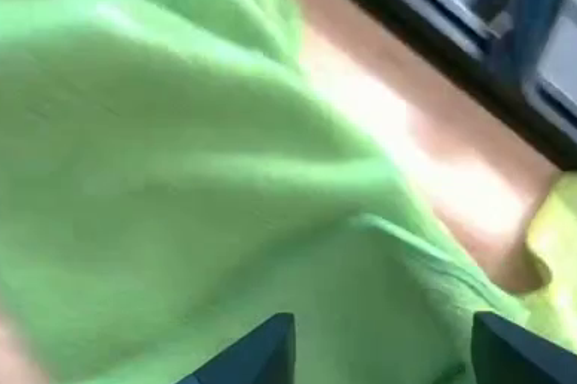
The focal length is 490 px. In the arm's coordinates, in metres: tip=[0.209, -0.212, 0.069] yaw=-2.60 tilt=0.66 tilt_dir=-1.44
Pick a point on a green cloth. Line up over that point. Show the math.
Green cloth: at (156, 158)
Spot straight below the gripper: (313, 345)
Error right in the picture ≈ -0.058 m
Error up in the picture ≈ 0.062 m
Picture right, in the arm's axes = (cos(yaw), sin(yaw)) = (cos(-2.60), sin(-2.60)) = (-0.857, -0.516)
Picture up, in the arm's axes = (-sin(yaw), cos(yaw)) = (0.516, -0.857)
Move = error right · picture right + error up · picture up = -0.058 · (-0.857, -0.516) + 0.062 · (0.516, -0.857) = (0.082, -0.023) m
Goal = tip + move = (0.209, -0.212) + (0.082, -0.023) = (0.291, -0.235) m
Distance to move = √(0.082² + (-0.023)²) = 0.085 m
Lined up before the move (within 0.02 m)? 0.085 ≥ 0.02, so no
